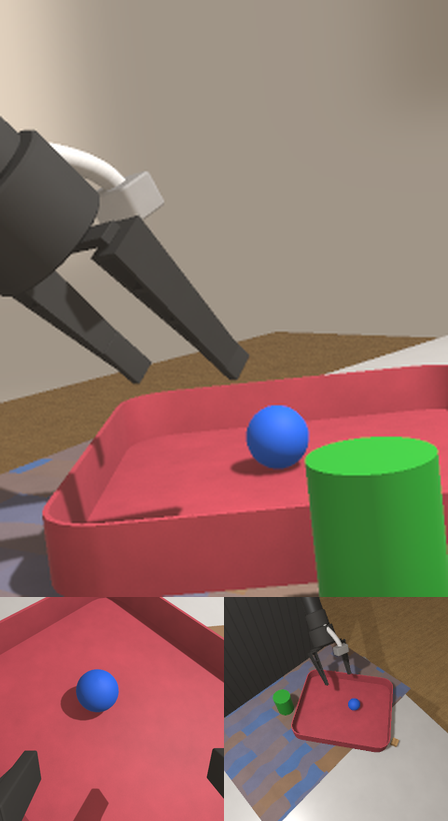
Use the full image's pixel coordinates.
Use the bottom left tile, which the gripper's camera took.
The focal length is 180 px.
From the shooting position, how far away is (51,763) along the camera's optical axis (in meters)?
0.17

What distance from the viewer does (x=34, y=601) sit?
10.04 inches

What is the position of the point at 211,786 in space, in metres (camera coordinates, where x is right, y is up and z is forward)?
(0.096, -0.075, 0.178)

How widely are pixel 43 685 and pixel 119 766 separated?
12.1 centimetres

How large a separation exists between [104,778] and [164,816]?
0.202 feet

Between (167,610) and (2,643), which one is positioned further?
(167,610)

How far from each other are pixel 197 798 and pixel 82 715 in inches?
5.36

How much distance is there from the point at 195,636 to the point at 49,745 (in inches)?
8.54

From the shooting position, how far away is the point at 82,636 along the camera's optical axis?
0.23 m

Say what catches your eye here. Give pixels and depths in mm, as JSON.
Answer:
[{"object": "ball", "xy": [97, 691], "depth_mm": 158}, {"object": "tray", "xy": [120, 745], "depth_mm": 182}]

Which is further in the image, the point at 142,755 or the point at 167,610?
the point at 167,610

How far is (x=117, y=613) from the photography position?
26.0 cm

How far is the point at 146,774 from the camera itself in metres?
0.17

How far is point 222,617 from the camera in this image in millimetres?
291

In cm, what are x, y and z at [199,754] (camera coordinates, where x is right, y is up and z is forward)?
(8.9, -4.7, 18.9)

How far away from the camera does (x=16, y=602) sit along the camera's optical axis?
0.818 ft

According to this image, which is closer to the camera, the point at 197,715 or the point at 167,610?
the point at 197,715

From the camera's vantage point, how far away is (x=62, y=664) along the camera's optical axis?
212 millimetres
